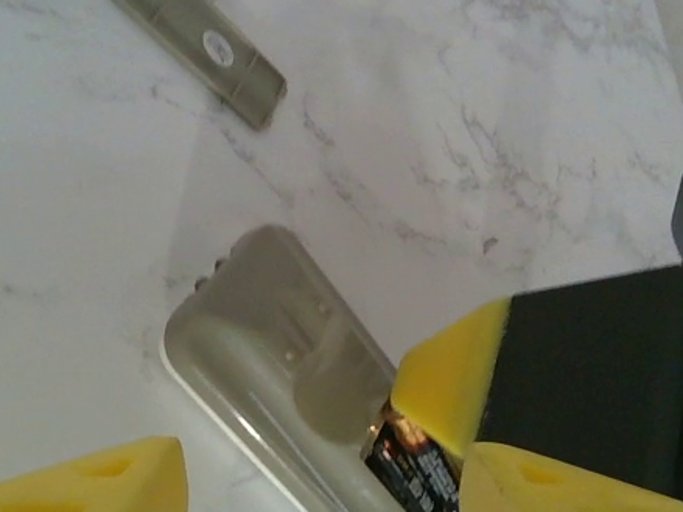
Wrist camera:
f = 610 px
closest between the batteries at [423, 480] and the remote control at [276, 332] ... the remote control
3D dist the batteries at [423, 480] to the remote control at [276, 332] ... 6.3 cm
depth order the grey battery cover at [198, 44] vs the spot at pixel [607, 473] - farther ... the grey battery cover at [198, 44]
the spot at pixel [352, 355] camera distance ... 15.8 cm
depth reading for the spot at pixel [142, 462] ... 7.9 cm
